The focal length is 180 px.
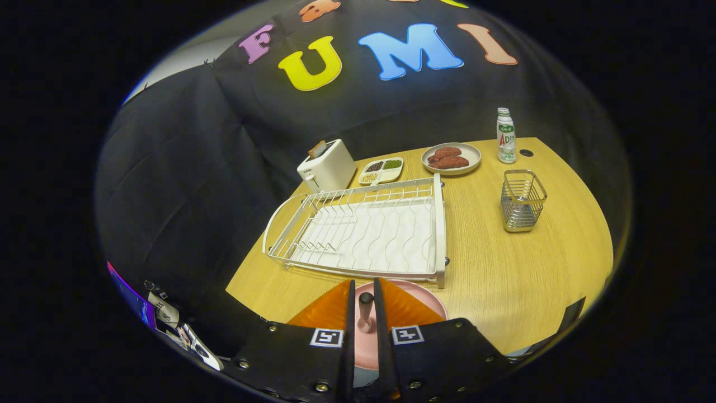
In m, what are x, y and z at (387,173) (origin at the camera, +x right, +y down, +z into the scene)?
(0.077, -0.131, 0.583)

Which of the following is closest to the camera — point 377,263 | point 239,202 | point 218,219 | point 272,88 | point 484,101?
point 377,263

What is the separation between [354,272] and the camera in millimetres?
308

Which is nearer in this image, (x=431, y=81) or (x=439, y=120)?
(x=431, y=81)

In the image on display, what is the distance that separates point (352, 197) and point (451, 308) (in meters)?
0.45

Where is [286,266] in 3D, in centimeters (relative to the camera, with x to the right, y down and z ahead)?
(-19.7, 16.8, 41.6)

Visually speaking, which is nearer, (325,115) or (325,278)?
(325,278)

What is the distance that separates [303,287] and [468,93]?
881mm

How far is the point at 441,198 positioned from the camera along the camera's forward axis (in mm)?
251

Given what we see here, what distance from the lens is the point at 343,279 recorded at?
33.5 cm

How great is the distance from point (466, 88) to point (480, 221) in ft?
1.92

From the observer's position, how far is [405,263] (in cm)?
31.2

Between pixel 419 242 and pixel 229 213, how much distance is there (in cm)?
91.5

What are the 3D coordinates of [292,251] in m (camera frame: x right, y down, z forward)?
(-0.193, 0.131, 0.462)

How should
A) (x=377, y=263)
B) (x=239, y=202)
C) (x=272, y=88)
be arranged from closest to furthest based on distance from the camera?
(x=377, y=263) < (x=272, y=88) < (x=239, y=202)

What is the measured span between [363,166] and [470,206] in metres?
0.48

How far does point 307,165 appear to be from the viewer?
53.8cm

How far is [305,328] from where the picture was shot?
0.07 m

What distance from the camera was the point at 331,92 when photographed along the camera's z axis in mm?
601

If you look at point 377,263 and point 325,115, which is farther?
point 325,115

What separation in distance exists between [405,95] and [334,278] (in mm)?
720

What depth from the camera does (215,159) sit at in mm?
687

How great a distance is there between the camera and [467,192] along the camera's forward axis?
396 millimetres
